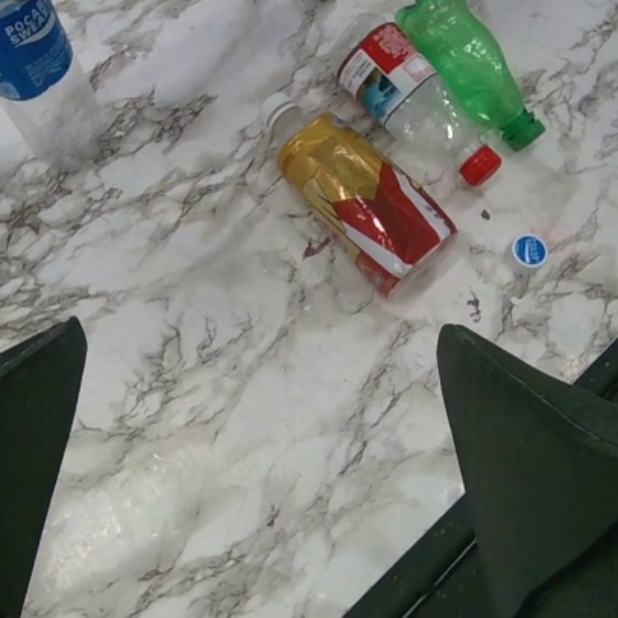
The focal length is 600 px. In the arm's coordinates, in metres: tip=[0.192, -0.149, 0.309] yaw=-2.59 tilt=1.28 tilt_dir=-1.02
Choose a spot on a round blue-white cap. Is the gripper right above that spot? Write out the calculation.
Round blue-white cap: pixel (530, 252)
Spot straight below the gripper: (264, 453)
Gap right in the picture ≈ 0.210 m
Gap up in the picture ≈ 0.152 m
Picture right, in the arm's axes = (cos(yaw), sin(yaw)) = (cos(-2.59), sin(-2.59)) = (-0.852, -0.524)
Picture up, in the arm's axes = (-sin(yaw), cos(yaw)) = (0.524, -0.852)
Move = gap right * picture right + gap up * picture up = 0.210 * (-0.852, -0.524) + 0.152 * (0.524, -0.852) = (-0.099, -0.240) m
Goal = tip + move = (0.192, -0.149) + (-0.099, -0.240) = (0.093, -0.389) m
Length of the move = sqrt((-0.099)^2 + (-0.240)^2) = 0.260 m
Lined up (within 0.02 m)? 0.260 >= 0.02, so no
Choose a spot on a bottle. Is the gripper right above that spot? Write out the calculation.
Bottle: pixel (445, 32)
Spot straight below the gripper: (264, 453)
Gap right in the picture ≈ 0.148 m
Gap up in the picture ≈ 0.335 m
Picture right, in the arm's axes = (cos(yaw), sin(yaw)) = (cos(-2.59), sin(-2.59)) = (-0.852, -0.524)
Picture up, in the arm's axes = (-sin(yaw), cos(yaw)) = (0.524, -0.852)
Move = gap right * picture right + gap up * picture up = 0.148 * (-0.852, -0.524) + 0.335 * (0.524, -0.852) = (0.049, -0.363) m
Goal = tip + move = (0.192, -0.149) + (0.049, -0.363) = (0.241, -0.512) m
Length of the move = sqrt(0.049^2 + (-0.363)^2) = 0.366 m
Lined up (within 0.02 m)? 0.366 >= 0.02, so no
